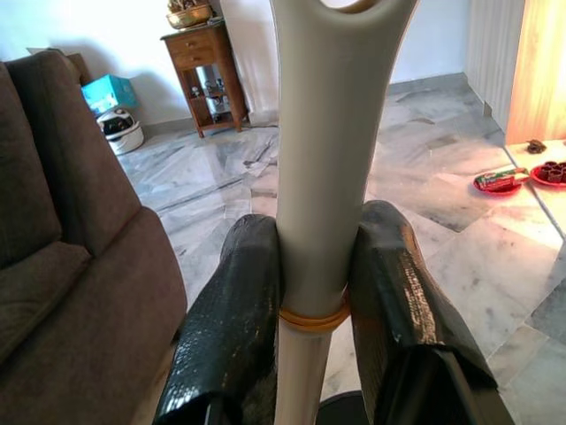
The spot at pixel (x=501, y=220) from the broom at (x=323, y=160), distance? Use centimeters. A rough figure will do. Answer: Roughly 133 cm.
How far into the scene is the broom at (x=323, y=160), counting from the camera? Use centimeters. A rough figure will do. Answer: Looks like 7 cm.
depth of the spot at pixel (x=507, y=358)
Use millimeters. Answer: The camera is 834 mm from the spot at pixel (x=507, y=358).
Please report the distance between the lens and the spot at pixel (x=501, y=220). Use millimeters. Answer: Close to 1200 mm.
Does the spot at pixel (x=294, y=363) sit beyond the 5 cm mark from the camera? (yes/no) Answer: yes
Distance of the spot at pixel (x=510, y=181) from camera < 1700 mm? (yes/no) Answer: yes
